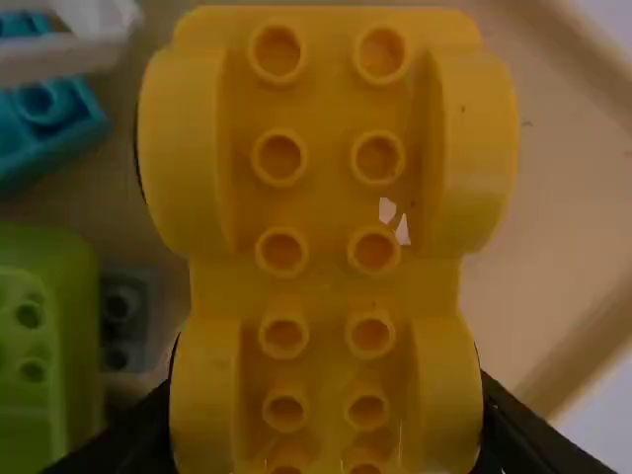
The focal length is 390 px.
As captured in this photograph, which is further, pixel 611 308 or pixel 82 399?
pixel 611 308

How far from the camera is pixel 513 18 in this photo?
0.099m

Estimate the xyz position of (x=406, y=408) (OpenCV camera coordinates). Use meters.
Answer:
(0.016, 0.033, 0.076)

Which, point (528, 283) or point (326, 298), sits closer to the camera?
point (326, 298)

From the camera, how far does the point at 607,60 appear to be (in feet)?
0.323

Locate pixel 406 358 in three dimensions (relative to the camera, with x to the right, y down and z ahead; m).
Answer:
(0.015, 0.022, 0.070)

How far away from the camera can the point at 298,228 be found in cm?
6.7

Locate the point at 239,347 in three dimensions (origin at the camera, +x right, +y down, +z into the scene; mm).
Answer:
(-15, 18, 66)

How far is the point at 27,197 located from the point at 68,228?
0.56 inches

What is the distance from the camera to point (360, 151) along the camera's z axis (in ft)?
0.209

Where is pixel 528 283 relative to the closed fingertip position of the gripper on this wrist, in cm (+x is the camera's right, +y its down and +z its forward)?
(6.3, -2.1, 2.4)

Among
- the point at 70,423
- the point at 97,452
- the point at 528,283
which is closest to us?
the point at 97,452

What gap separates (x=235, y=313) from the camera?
69 millimetres

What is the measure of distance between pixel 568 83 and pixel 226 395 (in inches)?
4.48

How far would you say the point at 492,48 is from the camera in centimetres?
10.1

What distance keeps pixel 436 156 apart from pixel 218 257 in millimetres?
40

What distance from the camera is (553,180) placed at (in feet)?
0.362

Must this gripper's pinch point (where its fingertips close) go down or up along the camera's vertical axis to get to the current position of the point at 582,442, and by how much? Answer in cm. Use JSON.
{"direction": "down", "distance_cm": 3.9}

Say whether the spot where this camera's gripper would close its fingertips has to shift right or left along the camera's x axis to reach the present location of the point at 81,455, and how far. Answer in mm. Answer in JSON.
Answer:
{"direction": "left", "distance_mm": 35}

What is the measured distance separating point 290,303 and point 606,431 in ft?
0.456

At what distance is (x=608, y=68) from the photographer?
0.327 ft

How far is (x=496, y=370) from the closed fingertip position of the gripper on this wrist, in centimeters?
6.5

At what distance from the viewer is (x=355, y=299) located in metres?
0.070

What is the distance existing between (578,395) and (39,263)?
6.21 inches

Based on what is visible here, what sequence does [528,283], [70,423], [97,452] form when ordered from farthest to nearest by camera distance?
[528,283]
[70,423]
[97,452]

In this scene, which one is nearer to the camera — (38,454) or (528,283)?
(38,454)

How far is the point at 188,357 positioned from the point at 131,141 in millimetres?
71
